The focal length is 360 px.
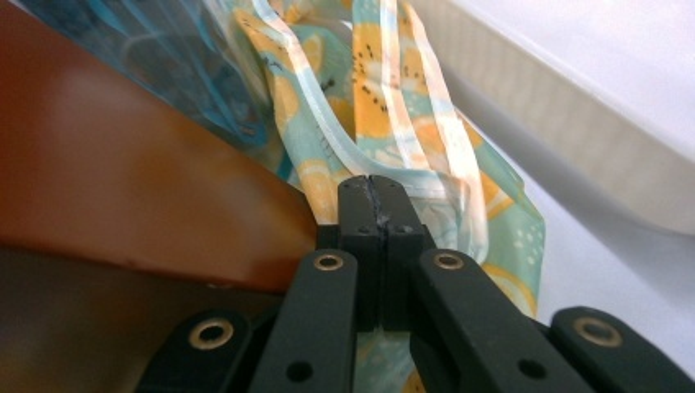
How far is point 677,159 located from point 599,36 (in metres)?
0.09

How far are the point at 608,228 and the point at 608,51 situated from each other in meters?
0.08

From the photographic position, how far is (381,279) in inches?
3.18

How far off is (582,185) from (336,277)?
0.11 meters

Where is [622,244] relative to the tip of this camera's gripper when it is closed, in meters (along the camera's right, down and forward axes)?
(0.081, 0.009, 0.003)

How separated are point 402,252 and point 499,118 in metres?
0.10

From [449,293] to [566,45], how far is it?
0.489ft

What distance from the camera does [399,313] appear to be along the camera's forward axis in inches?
3.16

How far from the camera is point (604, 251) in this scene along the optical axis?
116 mm

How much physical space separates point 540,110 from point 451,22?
0.169 ft

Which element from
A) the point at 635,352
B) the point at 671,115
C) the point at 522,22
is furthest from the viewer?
the point at 522,22

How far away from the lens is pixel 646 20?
152 millimetres

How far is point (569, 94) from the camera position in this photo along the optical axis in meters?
0.11

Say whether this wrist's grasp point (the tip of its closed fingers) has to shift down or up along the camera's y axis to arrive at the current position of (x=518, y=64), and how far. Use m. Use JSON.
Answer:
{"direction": "up", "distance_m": 0.052}

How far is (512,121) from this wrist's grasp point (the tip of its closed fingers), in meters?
0.07

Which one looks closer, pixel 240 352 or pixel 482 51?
pixel 240 352

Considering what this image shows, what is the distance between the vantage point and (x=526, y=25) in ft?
0.56

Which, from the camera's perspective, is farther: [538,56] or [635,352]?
[538,56]

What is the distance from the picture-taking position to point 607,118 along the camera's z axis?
0.10 m

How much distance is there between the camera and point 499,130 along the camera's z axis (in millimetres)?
148

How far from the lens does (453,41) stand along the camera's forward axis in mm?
150

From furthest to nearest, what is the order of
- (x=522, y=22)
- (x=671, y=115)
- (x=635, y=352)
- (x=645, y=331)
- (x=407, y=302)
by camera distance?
(x=522, y=22)
(x=671, y=115)
(x=645, y=331)
(x=407, y=302)
(x=635, y=352)

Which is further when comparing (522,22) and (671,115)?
(522,22)

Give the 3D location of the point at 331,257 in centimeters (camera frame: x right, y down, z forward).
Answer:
(-0.3, 1.3, 7.4)

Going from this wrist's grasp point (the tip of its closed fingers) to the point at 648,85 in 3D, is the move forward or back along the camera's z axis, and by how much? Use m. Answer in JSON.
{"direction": "forward", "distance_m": 0.024}

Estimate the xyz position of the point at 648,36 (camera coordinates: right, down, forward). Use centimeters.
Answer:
(12.6, -6.6, 14.8)

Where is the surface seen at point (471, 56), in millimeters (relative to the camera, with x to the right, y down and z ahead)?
(51, -57, 144)
